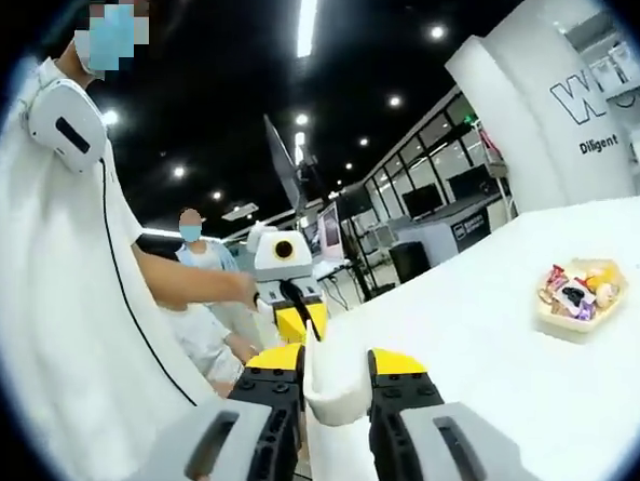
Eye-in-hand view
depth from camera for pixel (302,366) 0.09 metres
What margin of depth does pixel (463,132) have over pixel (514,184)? 1.07 metres
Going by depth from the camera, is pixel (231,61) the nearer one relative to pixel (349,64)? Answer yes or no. Yes
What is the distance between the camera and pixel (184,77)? 1.50 metres
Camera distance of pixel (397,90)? 2.89 metres
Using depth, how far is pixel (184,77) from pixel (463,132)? 3.93 metres
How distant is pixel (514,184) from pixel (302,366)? 2.86 metres
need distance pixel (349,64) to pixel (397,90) 1.14 metres
